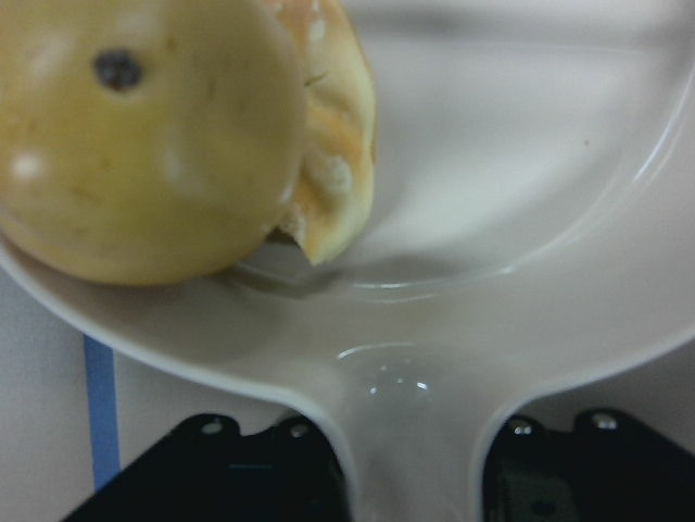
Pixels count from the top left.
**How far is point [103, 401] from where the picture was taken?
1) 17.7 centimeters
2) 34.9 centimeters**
1

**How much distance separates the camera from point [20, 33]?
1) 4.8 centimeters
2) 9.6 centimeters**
2

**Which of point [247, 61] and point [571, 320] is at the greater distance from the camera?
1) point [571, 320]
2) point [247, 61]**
1

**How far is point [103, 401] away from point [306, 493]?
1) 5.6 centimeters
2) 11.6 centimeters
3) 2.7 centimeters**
2

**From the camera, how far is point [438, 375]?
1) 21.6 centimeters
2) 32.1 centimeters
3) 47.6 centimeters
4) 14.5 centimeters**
4

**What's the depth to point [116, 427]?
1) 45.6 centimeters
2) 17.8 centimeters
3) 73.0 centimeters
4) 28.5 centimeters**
2

